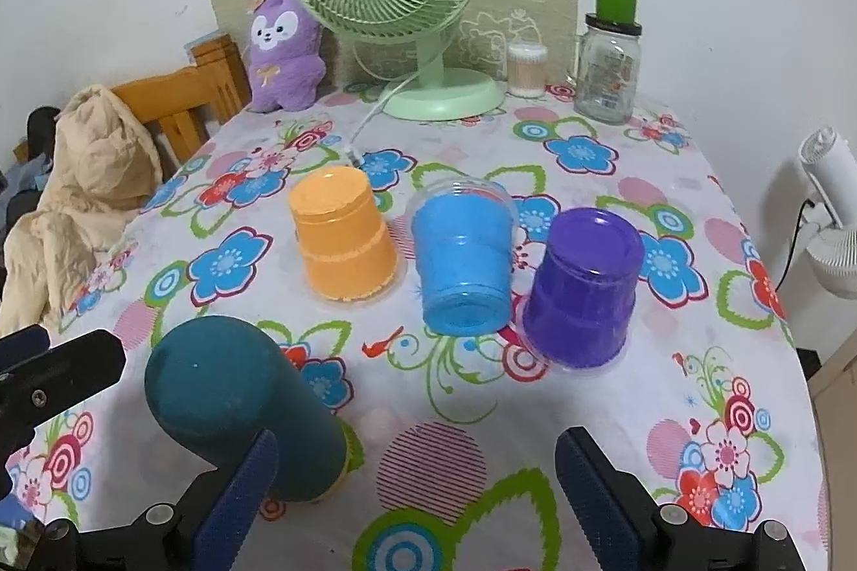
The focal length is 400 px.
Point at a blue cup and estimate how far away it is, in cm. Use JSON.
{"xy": [463, 221], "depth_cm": 23.2}
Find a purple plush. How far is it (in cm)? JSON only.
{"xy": [287, 70], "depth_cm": 48.4}
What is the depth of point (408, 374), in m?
0.245
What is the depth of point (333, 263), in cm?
25.1
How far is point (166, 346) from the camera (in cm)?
13.4
